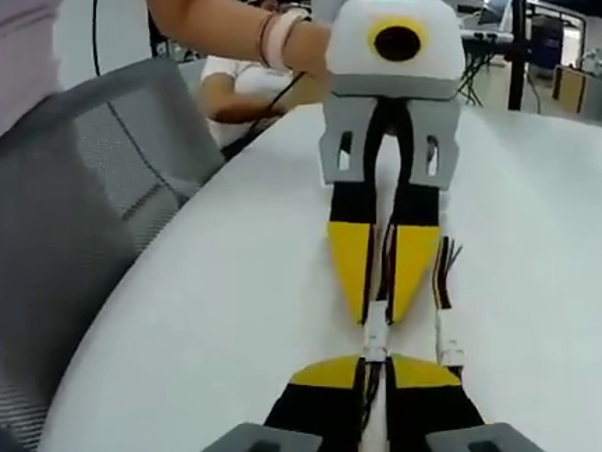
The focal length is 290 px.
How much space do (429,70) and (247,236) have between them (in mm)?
173

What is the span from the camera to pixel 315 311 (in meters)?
0.161

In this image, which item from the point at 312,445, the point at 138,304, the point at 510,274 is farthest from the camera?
the point at 138,304

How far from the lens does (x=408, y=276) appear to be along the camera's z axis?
0.422 feet

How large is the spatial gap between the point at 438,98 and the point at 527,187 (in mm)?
165

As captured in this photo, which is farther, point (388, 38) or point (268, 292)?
point (268, 292)

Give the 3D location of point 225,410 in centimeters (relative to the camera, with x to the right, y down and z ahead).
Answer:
(-4.2, 8.8, 12.0)

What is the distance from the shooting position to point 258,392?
12.6 cm

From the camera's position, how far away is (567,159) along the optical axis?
10.20 inches

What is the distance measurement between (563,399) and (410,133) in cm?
16.6

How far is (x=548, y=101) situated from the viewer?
10.474ft

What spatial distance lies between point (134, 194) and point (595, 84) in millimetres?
5242

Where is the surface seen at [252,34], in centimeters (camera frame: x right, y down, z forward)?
(-5.8, -18.7, 24.5)

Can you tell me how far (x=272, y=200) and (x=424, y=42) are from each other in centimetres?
18.8

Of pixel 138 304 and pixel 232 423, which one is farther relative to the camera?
pixel 138 304

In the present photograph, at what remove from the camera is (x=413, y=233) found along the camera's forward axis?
13.2cm

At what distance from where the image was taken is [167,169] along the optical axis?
292 millimetres

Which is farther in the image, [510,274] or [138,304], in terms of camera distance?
[138,304]

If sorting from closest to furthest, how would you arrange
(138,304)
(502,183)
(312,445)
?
(312,445) → (138,304) → (502,183)

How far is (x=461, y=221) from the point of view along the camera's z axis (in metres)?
0.200

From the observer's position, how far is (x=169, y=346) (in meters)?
0.155

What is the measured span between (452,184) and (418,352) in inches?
6.92

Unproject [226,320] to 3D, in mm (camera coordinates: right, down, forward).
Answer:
(-47, 55, 166)
